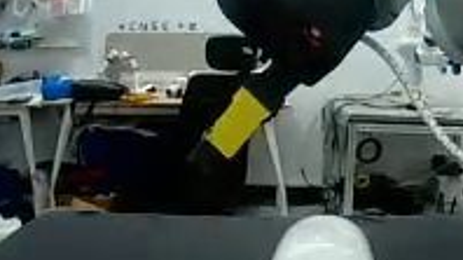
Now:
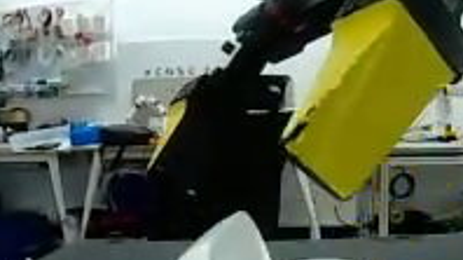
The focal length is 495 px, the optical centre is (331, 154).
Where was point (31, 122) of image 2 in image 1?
[3, 75]
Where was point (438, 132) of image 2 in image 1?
[408, 99]
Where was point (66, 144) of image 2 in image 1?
[38, 98]
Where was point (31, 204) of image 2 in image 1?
[2, 158]
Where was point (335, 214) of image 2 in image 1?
[301, 175]
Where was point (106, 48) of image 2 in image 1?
[81, 0]
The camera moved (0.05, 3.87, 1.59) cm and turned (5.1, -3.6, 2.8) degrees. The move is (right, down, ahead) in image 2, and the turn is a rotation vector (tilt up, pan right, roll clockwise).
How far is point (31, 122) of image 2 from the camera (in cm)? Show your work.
In image 1: (3, 75)
Lens distortion: too large to triangulate
Estimated depth ≈ 304.9 cm
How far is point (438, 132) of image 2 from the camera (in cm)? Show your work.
In image 1: (408, 99)
Lens distortion: small
Without the rotation = (408, 99) rotated by (-5.1, 3.6, -2.8) degrees = (438, 138)
Parallax in y = 138 − 132 = 6 px, too small to triangulate
Estimated depth ≈ 273.6 cm
